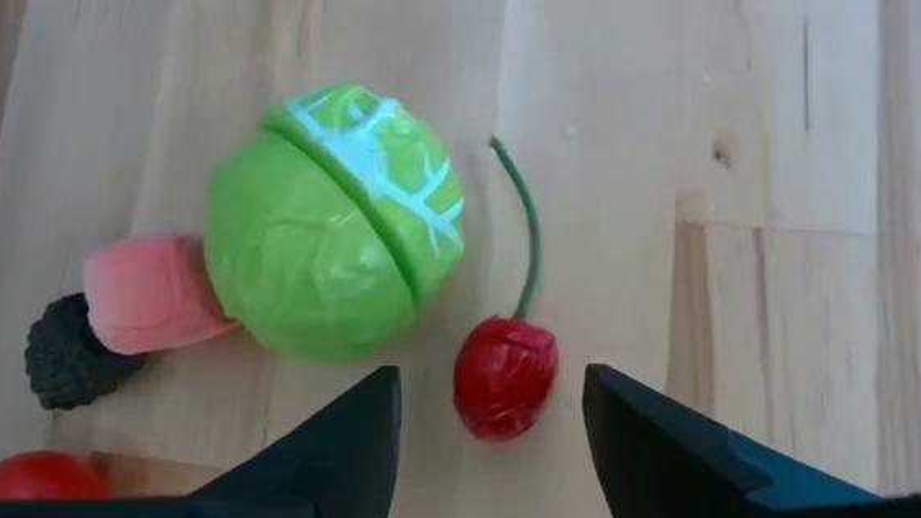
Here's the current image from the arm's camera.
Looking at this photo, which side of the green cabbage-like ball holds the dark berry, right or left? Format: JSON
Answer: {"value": "left"}
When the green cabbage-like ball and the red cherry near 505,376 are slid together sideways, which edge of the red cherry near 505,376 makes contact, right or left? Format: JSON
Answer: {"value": "left"}
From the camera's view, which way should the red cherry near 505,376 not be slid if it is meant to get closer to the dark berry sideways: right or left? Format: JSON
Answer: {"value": "right"}
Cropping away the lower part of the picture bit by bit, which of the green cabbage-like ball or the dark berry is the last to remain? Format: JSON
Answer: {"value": "the green cabbage-like ball"}
